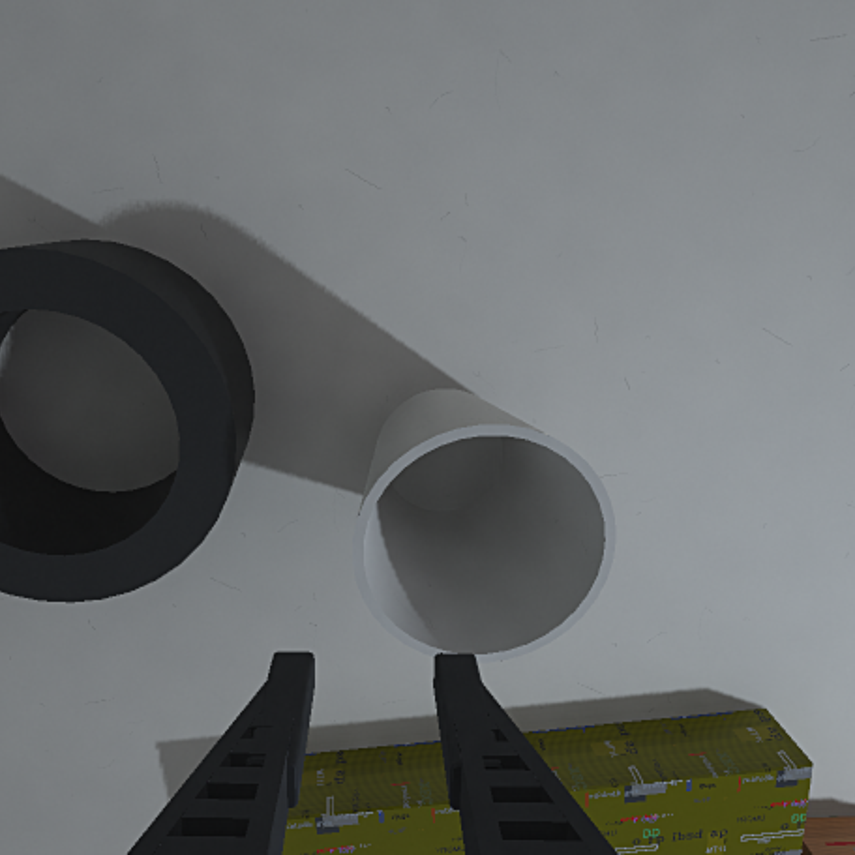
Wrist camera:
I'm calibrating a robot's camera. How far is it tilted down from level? 70°
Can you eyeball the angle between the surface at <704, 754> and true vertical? 0°
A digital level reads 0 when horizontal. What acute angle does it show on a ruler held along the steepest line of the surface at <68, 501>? 90°
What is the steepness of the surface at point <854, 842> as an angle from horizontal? 90°
